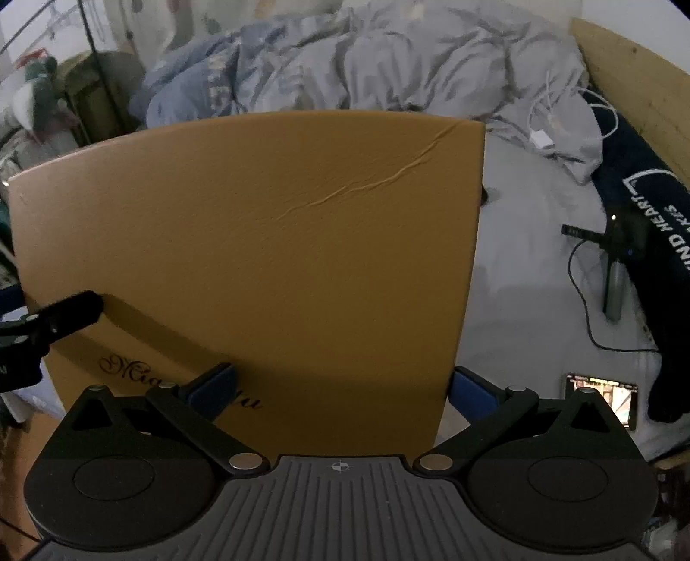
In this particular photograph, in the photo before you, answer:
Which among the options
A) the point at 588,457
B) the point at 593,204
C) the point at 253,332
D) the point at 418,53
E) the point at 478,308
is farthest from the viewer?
the point at 418,53

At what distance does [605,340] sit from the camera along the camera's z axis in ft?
1.238

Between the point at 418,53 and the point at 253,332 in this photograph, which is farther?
the point at 418,53

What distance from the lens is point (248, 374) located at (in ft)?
0.413

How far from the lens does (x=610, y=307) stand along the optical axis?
0.392 metres

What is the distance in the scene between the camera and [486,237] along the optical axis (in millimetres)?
520

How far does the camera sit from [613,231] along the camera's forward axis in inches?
15.05

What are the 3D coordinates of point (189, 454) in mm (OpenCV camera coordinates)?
(-32, 34, 55)

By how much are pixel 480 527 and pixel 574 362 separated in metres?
0.460

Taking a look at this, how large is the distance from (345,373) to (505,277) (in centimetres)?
43.3

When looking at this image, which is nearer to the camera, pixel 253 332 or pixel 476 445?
pixel 476 445

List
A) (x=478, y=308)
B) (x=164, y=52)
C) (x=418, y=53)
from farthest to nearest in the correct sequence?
1. (x=164, y=52)
2. (x=418, y=53)
3. (x=478, y=308)

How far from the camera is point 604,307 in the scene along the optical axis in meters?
0.408

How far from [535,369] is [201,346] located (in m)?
0.416

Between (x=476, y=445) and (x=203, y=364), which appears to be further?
(x=203, y=364)

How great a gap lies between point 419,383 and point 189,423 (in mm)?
87

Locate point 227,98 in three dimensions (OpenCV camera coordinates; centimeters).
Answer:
(-35.6, -59.6, 82.1)

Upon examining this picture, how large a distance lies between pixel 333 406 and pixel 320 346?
0.090ft

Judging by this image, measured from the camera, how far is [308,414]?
0.128m

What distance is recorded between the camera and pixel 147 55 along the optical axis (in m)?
1.028

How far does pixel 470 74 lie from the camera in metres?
0.698

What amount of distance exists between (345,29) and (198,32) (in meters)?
0.698

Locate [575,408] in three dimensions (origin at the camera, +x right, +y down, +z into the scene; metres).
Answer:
(0.062, 0.031, 0.066)
